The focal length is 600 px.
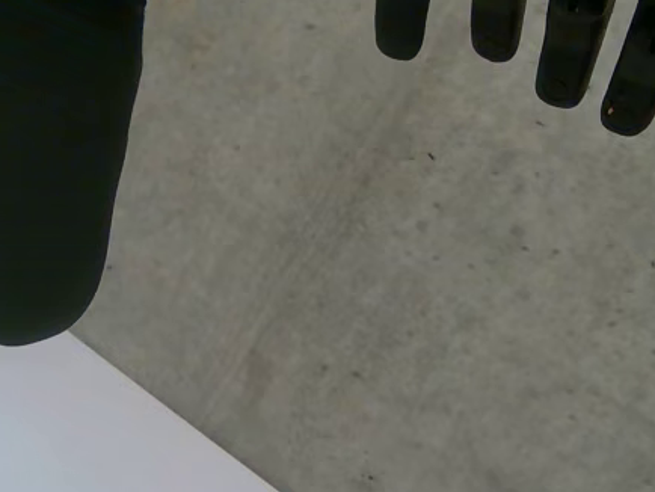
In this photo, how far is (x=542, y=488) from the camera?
0.611 meters

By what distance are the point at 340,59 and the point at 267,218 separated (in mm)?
206

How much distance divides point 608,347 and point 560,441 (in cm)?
11.2

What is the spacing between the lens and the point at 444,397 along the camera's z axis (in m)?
0.648

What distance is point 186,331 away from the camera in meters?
0.747

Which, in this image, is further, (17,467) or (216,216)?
(216,216)

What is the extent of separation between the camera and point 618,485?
1.931ft

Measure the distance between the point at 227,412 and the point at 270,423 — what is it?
0.188 feet

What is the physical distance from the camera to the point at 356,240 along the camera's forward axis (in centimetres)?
68.9

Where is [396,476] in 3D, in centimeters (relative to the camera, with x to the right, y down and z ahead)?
(7.7, 26.0, 65.9)

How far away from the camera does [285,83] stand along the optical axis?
0.726 m

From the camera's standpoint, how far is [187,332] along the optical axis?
746 millimetres

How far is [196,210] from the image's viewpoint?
752mm

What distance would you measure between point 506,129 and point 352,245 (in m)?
0.216

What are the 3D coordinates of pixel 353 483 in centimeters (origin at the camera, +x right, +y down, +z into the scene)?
(3.0, 27.2, 67.2)

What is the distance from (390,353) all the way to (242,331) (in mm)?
183

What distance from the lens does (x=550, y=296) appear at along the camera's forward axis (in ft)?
2.036

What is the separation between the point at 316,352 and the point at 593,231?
1.108ft

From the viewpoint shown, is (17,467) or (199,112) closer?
(17,467)

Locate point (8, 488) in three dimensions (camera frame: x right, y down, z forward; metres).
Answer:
(-0.255, 0.195, 0.491)

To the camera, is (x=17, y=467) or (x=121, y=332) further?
(x=121, y=332)
